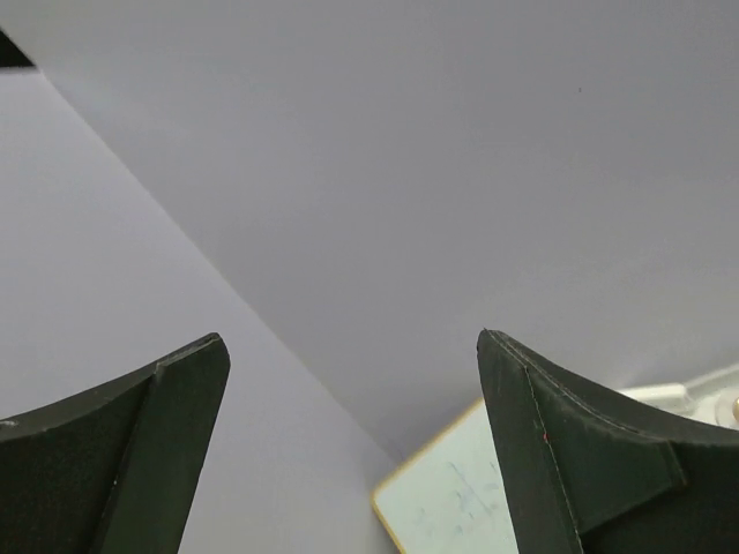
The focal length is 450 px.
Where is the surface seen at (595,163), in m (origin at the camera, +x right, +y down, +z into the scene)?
(0.295, -0.160, 0.599)

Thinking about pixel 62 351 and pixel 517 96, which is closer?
pixel 62 351

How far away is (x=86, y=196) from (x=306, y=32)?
33.8 cm

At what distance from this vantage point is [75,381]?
0.43m

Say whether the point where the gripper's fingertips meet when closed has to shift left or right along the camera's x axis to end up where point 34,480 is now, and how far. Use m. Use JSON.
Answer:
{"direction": "left", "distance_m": 0.041}

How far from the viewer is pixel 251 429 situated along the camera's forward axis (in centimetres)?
60.8

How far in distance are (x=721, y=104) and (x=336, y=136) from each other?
0.48m

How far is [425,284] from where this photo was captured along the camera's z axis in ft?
2.30

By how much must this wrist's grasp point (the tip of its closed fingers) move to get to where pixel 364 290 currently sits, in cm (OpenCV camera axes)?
(-0.8, -0.7, 56.4)

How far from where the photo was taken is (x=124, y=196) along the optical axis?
2.001 feet

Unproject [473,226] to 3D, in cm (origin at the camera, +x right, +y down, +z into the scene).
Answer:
(14.5, -8.1, 65.3)

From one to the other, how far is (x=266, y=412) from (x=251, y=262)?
0.23 m

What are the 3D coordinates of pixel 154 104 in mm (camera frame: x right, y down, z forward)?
(-296, -241, 604)

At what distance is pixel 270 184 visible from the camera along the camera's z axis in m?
0.64

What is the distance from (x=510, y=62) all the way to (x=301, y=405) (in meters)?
0.58

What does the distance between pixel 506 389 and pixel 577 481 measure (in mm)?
41

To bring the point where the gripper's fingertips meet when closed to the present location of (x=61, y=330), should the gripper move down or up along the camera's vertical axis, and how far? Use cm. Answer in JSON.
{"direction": "down", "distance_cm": 2.8}

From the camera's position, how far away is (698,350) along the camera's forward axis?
2.337 ft

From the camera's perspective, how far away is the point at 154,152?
63.2 centimetres

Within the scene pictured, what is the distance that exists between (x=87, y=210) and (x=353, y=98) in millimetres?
357

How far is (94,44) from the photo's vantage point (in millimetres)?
576

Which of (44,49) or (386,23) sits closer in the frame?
(386,23)

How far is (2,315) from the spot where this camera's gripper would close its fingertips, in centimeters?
41.0

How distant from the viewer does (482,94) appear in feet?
1.88

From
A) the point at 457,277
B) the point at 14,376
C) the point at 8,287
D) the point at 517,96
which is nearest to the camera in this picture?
the point at 14,376

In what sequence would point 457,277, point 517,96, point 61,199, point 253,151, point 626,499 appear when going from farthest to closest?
1. point 457,277
2. point 253,151
3. point 517,96
4. point 61,199
5. point 626,499

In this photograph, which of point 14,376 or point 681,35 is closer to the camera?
point 14,376
